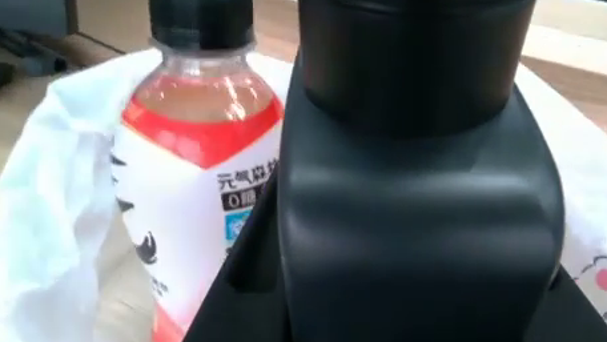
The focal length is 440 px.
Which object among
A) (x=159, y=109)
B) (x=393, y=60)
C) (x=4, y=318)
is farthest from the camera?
(x=4, y=318)

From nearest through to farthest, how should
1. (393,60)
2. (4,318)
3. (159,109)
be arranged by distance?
(393,60)
(159,109)
(4,318)

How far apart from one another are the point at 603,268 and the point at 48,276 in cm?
26.2

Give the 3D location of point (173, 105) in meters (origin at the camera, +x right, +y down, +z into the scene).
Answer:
(-0.040, -0.020, 0.140)

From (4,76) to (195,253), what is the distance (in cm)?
47.2

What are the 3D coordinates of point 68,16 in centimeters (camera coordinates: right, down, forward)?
(-18.9, -12.5, 37.5)

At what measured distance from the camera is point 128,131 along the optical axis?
0.145 metres

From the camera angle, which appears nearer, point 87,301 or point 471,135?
point 471,135

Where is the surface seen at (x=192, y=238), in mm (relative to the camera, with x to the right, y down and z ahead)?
(-36, 23, 150)

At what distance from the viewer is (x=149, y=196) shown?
14.5cm

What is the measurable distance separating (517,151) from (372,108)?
0.022 meters

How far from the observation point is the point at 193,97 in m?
0.140

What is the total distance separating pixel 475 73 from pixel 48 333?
195mm

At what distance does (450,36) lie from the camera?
0.054 meters

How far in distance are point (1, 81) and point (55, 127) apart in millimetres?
362

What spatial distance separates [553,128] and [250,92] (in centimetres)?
15.7

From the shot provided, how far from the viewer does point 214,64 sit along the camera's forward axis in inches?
5.44

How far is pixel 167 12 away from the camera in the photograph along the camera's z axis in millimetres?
131

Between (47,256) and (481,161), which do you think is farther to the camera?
(47,256)

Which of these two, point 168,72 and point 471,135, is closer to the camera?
point 471,135

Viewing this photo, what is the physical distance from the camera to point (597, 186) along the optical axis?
0.656 feet

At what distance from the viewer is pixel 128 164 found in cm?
14.6

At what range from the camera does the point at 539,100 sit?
0.712 feet
